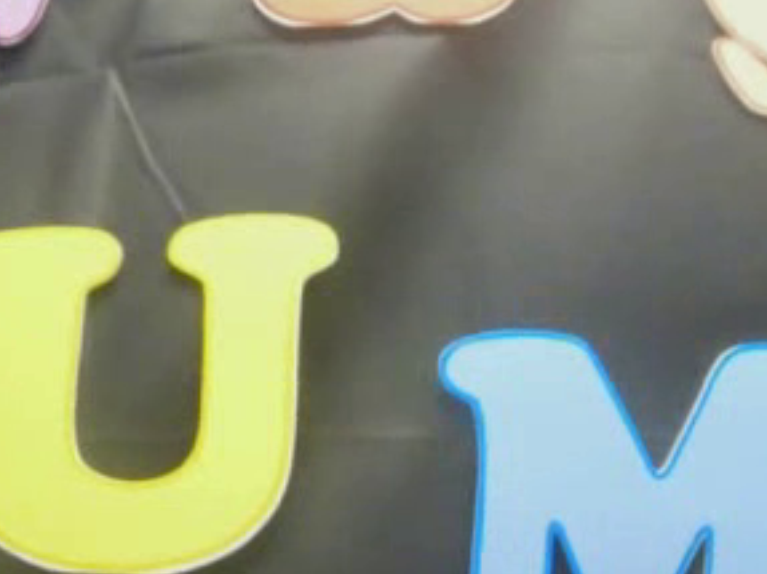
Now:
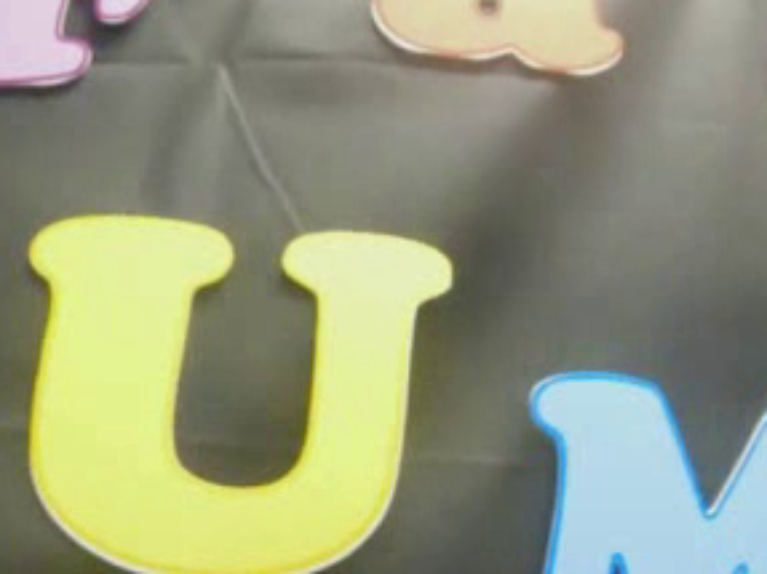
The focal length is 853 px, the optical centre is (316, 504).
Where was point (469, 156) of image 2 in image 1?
[359, 123]
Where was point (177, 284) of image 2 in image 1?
[72, 286]
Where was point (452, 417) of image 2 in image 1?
[367, 392]
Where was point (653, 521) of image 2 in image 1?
[593, 485]
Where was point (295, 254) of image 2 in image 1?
[180, 244]
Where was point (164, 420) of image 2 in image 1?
[67, 420]
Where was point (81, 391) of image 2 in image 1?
out of view
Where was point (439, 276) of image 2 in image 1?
[325, 249]
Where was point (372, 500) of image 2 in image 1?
[270, 483]
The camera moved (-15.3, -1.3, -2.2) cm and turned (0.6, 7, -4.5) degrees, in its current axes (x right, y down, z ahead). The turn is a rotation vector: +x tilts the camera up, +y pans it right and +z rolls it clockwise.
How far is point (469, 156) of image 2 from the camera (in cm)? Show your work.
In image 1: (359, 123)
Lens distortion: too large to triangulate
Estimated depth ~ 71.1 cm
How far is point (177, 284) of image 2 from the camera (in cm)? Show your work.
In image 1: (72, 286)
Lens distortion: too large to triangulate
Estimated depth ~ 68.1 cm
